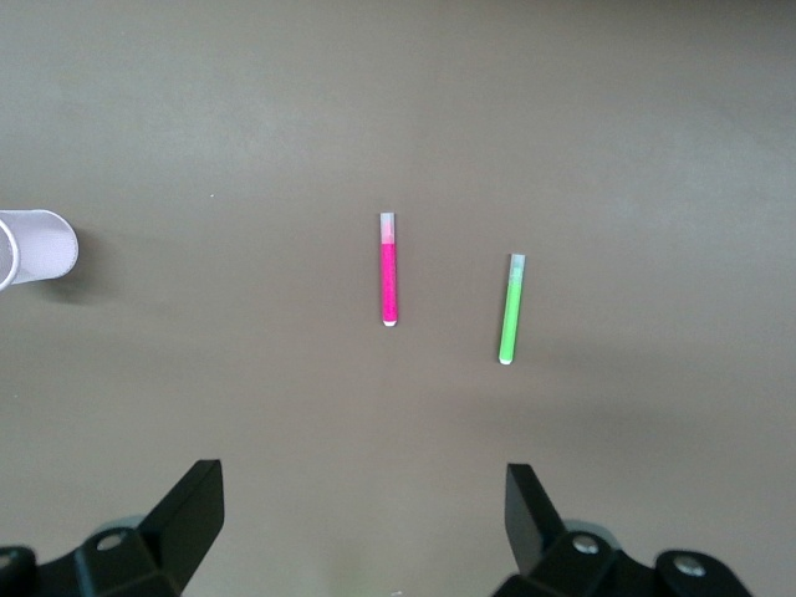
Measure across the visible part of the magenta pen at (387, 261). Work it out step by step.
Physical size ≈ 13.1 cm
Edge pixels: (387, 213), (389, 326)
Size in pixels = √((389 - 387)² + (326 - 213)²) = 113 px
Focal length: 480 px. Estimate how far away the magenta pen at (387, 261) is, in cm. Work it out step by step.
Distance = focal length · physical size / size in pixels = 480 · 13.1 / 113 = 55.6 cm
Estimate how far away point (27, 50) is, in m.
0.530
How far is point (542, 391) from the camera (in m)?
0.588
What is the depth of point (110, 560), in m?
0.100
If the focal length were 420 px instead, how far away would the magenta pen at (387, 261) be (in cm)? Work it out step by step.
Distance = focal length · physical size / size in pixels = 420 · 13.1 / 113 = 48.7 cm
